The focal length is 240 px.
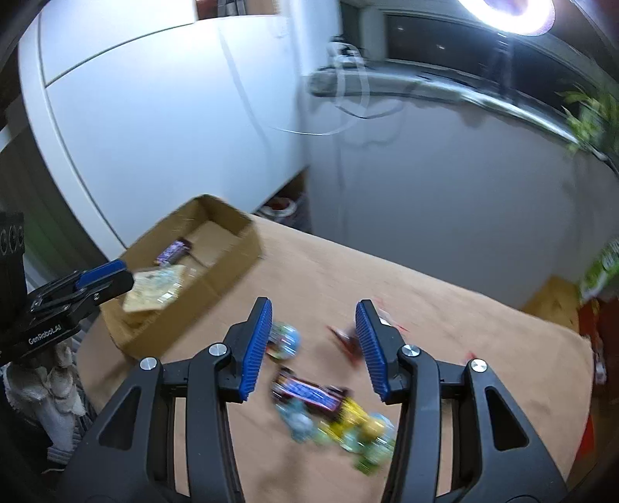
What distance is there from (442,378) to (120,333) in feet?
1.188

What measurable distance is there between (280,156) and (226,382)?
683mm

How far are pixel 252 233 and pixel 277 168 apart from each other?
41.7 cm

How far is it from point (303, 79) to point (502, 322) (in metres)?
0.746

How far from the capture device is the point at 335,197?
84.9 cm

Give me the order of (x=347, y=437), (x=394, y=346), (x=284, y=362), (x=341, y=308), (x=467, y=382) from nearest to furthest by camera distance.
(x=467, y=382) < (x=394, y=346) < (x=347, y=437) < (x=284, y=362) < (x=341, y=308)

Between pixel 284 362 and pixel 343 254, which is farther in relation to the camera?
pixel 343 254

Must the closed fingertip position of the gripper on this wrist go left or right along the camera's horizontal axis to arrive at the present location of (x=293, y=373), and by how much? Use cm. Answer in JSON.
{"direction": "left", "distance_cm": 2.1}

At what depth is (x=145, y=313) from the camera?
0.261m

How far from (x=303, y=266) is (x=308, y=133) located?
548mm

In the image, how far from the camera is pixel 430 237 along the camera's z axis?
0.721 m

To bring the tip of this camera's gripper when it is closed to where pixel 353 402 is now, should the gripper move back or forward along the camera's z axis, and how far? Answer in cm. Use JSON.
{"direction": "forward", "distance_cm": 7.2}

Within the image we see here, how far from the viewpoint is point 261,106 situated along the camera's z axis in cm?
52.6

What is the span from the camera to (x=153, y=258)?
1.164 feet

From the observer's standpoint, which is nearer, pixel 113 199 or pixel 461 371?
pixel 461 371

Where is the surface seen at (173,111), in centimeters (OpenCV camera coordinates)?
(-25.8, -25.1, 34.1)

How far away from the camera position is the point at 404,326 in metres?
0.258

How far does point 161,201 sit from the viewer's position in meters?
0.397

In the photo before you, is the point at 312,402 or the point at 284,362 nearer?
the point at 312,402

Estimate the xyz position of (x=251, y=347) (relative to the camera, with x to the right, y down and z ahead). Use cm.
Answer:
(-2.1, 3.7, 7.8)

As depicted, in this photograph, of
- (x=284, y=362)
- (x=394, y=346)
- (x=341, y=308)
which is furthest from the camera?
(x=341, y=308)

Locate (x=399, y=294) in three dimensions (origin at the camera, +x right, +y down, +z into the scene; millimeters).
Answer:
(113, 64, 288)

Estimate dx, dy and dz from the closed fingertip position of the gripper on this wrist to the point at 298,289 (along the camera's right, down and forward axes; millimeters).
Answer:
(-18, 22, 181)

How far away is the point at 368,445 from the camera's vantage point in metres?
0.168

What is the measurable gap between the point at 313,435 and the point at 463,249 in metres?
0.719

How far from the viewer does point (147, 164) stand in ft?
1.119

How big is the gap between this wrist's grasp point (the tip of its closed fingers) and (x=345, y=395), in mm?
140
